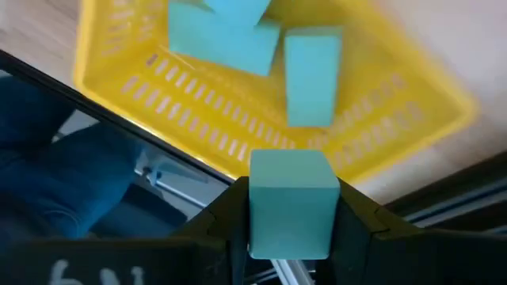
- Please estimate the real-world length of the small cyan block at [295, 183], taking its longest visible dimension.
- 4.1 cm
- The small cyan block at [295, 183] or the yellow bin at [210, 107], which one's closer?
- the small cyan block
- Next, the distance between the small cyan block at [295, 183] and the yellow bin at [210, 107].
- 10.7 cm
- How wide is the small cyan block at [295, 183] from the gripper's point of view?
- 2.8 cm
